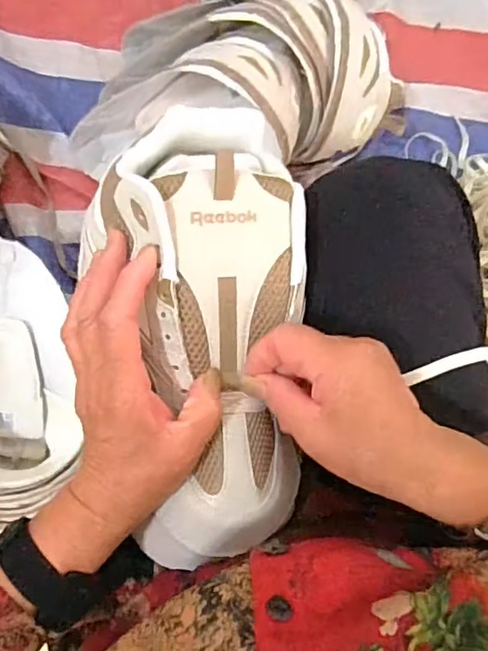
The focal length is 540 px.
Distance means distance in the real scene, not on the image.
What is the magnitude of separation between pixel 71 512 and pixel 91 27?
25.09 inches

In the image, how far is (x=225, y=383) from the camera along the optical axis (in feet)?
1.10

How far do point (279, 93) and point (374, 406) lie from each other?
41.2cm

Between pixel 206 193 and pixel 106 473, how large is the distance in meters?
0.17

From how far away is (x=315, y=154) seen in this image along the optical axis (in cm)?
65.8

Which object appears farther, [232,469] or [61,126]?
[61,126]

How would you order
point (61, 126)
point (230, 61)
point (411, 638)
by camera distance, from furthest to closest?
point (61, 126)
point (230, 61)
point (411, 638)

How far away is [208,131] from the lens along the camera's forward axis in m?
0.37

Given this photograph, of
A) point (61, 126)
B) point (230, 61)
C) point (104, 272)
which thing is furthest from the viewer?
point (61, 126)

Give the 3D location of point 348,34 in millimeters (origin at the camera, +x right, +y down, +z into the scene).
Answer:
(100, -275, 581)

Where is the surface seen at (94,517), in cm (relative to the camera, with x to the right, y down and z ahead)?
(-8.6, 11.2, 29.5)

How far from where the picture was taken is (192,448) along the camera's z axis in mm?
303

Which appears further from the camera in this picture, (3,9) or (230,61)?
(3,9)

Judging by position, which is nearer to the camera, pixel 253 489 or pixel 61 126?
pixel 253 489

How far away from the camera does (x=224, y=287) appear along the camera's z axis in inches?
12.58

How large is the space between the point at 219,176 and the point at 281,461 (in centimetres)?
17.8

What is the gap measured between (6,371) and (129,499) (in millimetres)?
376

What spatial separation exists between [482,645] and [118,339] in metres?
0.22

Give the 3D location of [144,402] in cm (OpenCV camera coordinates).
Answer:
(-5.6, 4.5, 29.4)

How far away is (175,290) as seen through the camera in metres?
0.31

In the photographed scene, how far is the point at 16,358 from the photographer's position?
1.990 ft

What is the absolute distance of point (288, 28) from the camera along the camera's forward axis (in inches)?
22.36

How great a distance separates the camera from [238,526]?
12.29 inches
